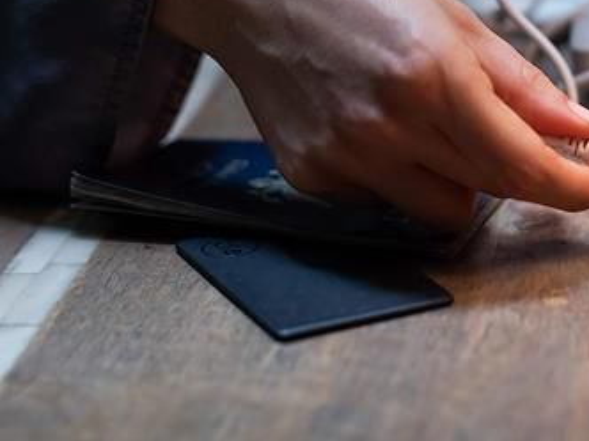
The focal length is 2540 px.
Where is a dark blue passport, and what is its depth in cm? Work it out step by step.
Position in the image: (256, 201)
Edge pixels: (75, 172), (472, 232)
Apparent size = √((472 − 75)² + (232 − 172)²) = 402 px
Actual size ≈ 11.5 cm
Distance = focal length × actual size / apparent size = 2540 × 11.5 / 402 = 72.7 cm
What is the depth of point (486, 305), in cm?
67.1
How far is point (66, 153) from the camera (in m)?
0.74
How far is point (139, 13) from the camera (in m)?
0.73
